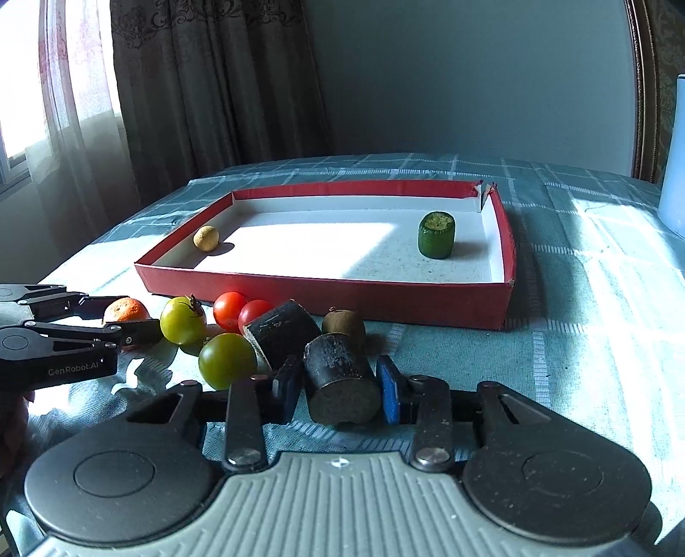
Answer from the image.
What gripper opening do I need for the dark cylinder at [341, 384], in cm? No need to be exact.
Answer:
About 3 cm
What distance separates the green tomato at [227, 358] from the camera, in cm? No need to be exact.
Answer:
About 16 cm
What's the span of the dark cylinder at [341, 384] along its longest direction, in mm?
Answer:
About 39 mm
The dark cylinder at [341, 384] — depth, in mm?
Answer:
About 118 mm
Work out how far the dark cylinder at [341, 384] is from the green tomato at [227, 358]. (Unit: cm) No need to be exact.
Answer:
About 7 cm
